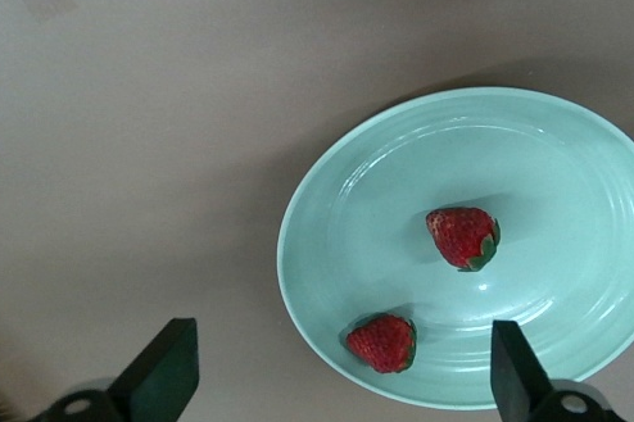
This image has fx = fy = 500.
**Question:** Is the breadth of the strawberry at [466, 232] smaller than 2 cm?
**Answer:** Nope.

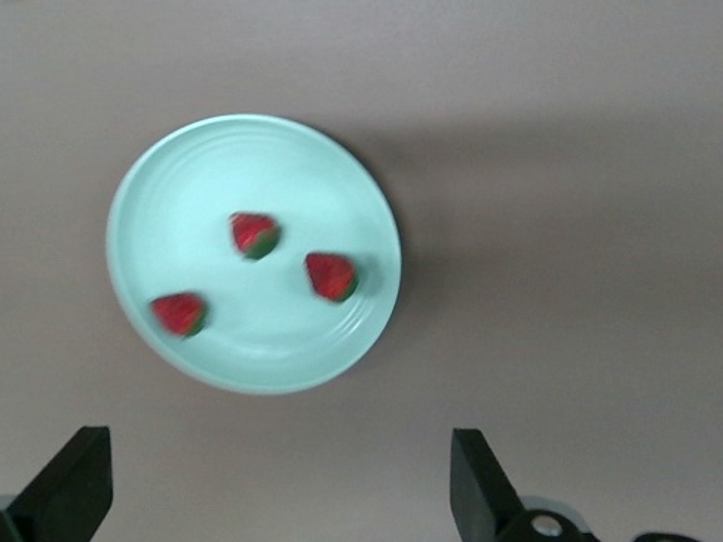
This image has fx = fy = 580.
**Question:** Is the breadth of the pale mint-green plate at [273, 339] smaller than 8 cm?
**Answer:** Nope.

